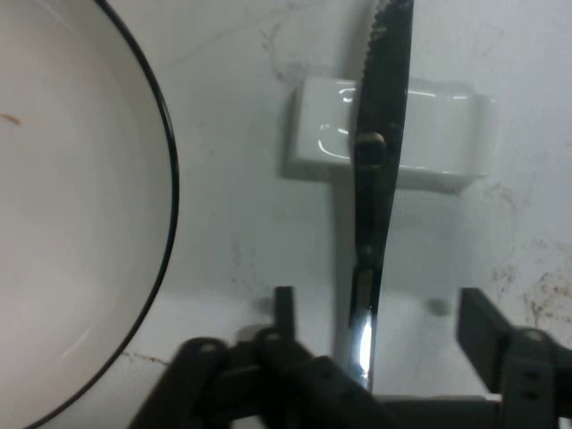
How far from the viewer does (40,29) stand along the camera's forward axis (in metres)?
0.197

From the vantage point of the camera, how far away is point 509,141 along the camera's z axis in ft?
0.682

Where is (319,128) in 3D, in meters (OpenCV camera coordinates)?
(0.011, -0.030, 0.187)

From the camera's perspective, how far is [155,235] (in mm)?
193

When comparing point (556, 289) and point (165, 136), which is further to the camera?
point (556, 289)

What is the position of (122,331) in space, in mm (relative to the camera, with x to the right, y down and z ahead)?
(-57, 41, 188)

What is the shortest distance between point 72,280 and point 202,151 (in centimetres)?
6.7

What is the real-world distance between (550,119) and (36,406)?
0.213m

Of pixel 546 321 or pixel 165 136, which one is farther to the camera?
pixel 546 321

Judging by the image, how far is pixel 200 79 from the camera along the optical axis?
20.3 cm

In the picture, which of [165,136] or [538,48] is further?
[538,48]

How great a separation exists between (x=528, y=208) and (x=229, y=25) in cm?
13.3

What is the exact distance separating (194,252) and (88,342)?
0.049 meters

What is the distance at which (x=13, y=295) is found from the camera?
19.9 centimetres

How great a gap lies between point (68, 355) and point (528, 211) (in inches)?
7.04

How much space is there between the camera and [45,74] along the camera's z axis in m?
0.198

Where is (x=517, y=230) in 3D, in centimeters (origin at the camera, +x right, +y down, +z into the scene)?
(8.8, 0.6, 20.9)

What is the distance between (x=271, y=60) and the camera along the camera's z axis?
0.204m

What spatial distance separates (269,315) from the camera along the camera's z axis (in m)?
0.206

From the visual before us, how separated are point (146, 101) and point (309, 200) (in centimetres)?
6.9

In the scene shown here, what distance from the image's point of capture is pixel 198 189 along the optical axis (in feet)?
0.669
